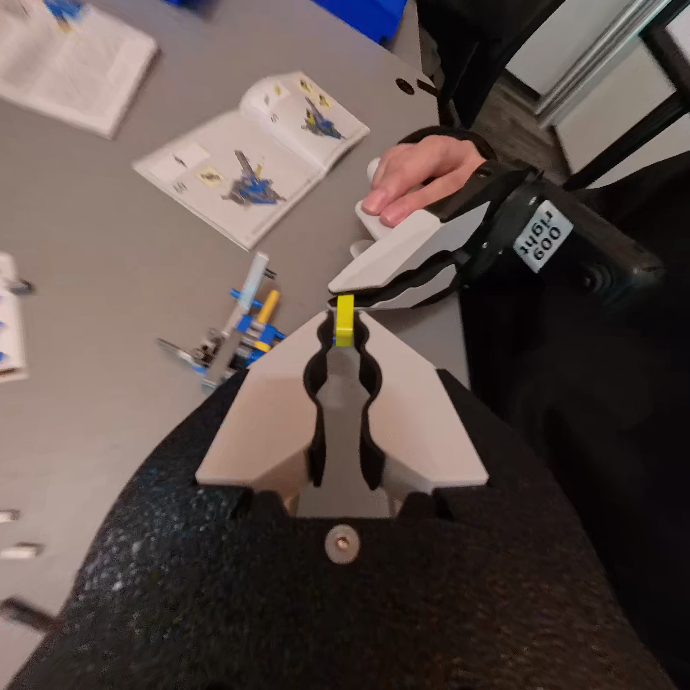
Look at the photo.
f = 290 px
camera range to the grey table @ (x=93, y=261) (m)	0.192
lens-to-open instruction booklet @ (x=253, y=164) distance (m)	0.276
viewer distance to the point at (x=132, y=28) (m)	0.266
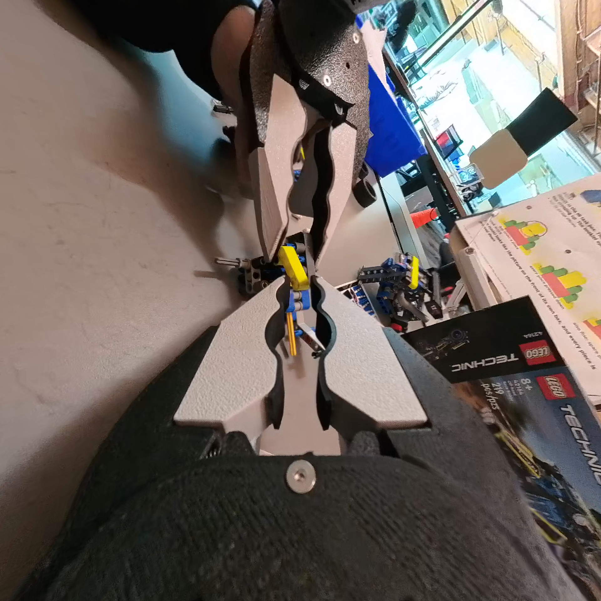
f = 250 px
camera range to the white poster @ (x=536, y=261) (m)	0.350
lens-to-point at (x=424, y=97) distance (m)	4.100
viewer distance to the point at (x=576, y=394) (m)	0.212
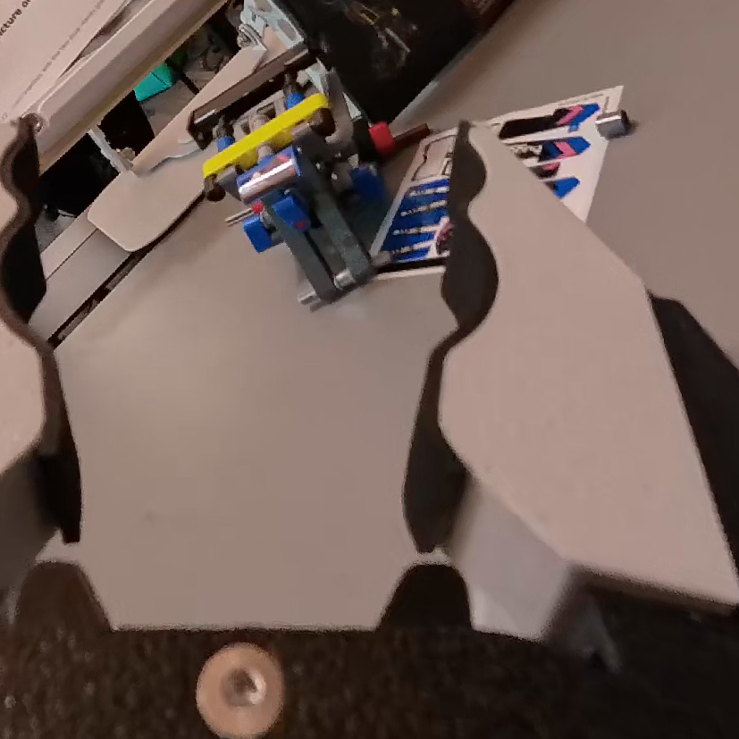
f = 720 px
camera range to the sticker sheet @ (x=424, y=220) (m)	0.271
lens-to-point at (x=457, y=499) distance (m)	0.078
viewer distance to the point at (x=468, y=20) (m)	0.322
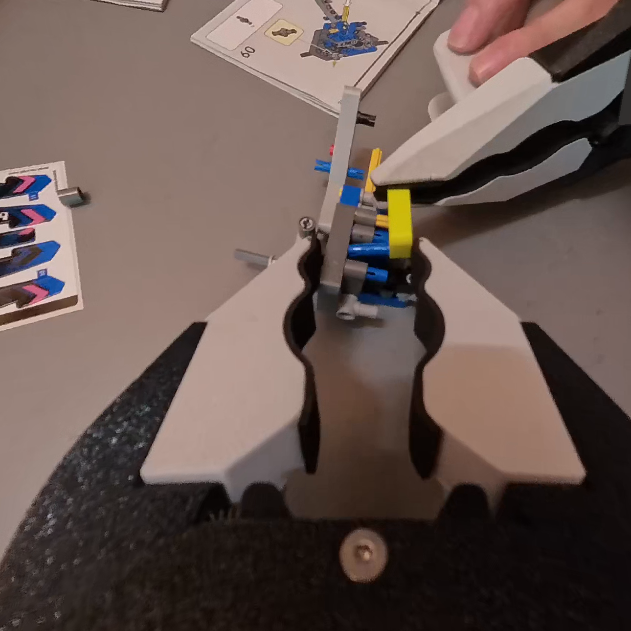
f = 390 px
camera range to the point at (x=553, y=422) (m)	0.068
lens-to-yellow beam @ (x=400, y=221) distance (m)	0.134
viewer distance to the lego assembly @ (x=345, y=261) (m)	0.139
